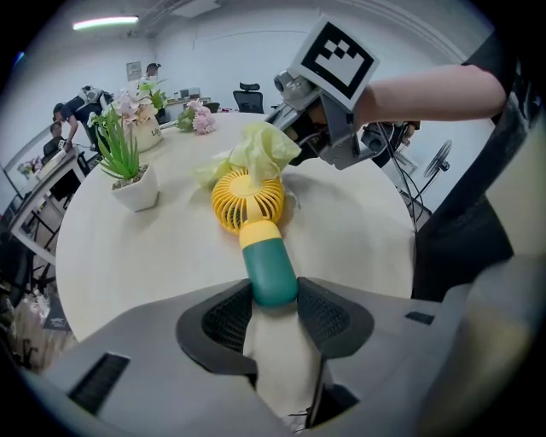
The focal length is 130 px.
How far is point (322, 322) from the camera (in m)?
0.064
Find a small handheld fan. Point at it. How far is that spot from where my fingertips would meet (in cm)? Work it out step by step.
Where the fingertips would meet: pixel (281, 277), depth ~ 11.0 cm
Small handheld fan: pixel (240, 202), depth ~ 12.3 cm
Forward = object depth - fingertip depth = 12.3 - 11.0 = 1.3 cm
Right of the fingertips ~ -3.9 cm
Down from the fingertips ~ -6.8 cm
Straight-line distance = sqrt(forward**2 + right**2 + down**2) = sqrt(1.3**2 + (-3.9)**2 + (-6.8)**2) = 7.9 cm
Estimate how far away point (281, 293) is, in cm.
10.2
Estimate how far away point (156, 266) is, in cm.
10.2
